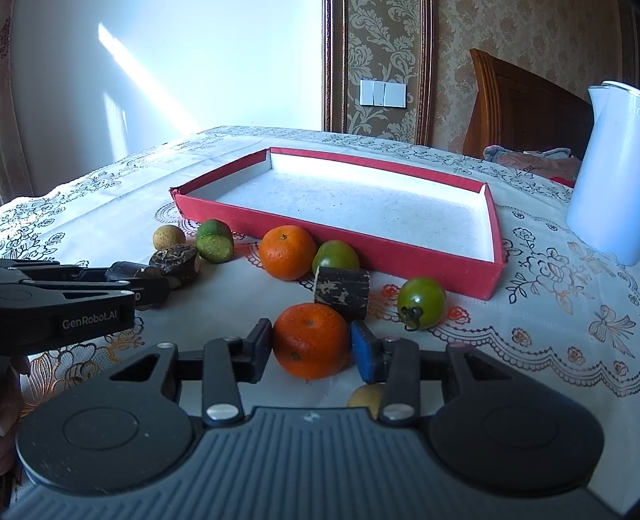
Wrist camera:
Q1. Range to the red tray seen at (373, 253) in cm? Tell me briefly.
A1. The depth of the red tray seen at (373, 253) is 22.3 centimetres.

Q2. Could you estimate how far the longan seen at (169, 236) is from the camera in cm? Tell me briefly.
A2. Seen from the camera, the longan seen at (169, 236) lies at a depth of 24.4 centimetres.

Q3. What depth does the camera see the spot at pixel (354, 189) at in cm? Tell me briefly.
A3. The distance from the camera to the spot at pixel (354, 189) is 37.2 centimetres.

